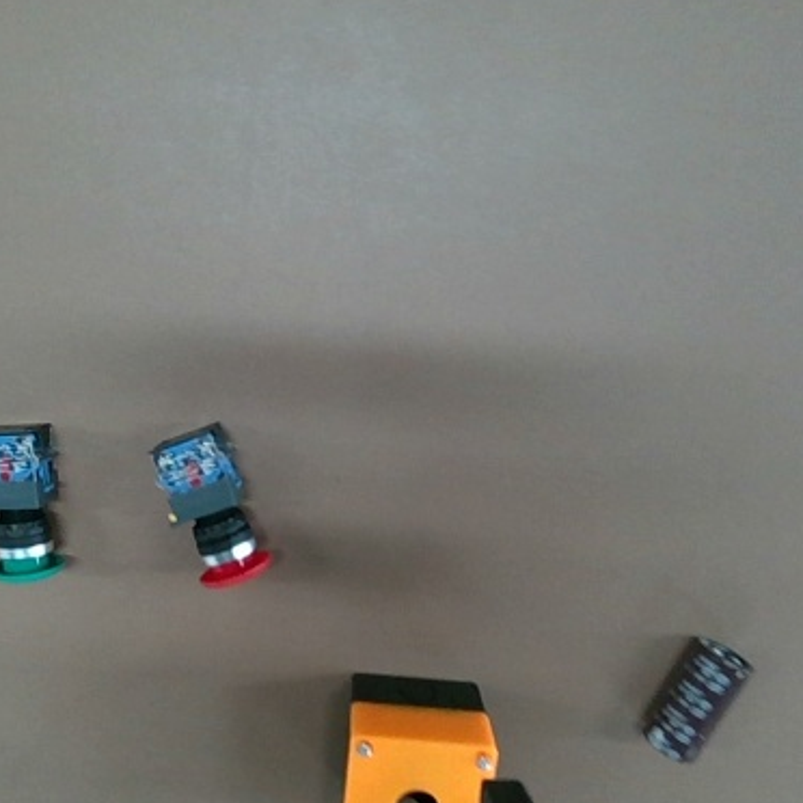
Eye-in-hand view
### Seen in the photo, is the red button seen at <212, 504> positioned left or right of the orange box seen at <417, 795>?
Left

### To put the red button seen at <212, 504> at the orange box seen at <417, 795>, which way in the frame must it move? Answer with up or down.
Down

